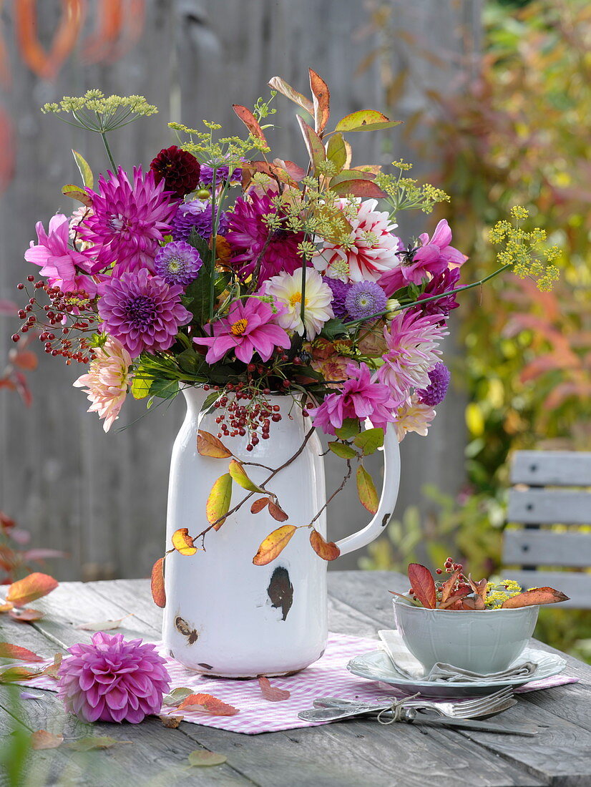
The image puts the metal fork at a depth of 1.25 metres.
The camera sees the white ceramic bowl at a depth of 1.27 metres.
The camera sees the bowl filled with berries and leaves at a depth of 1.26 metres.
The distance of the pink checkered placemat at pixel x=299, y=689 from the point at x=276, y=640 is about 0.05 metres.
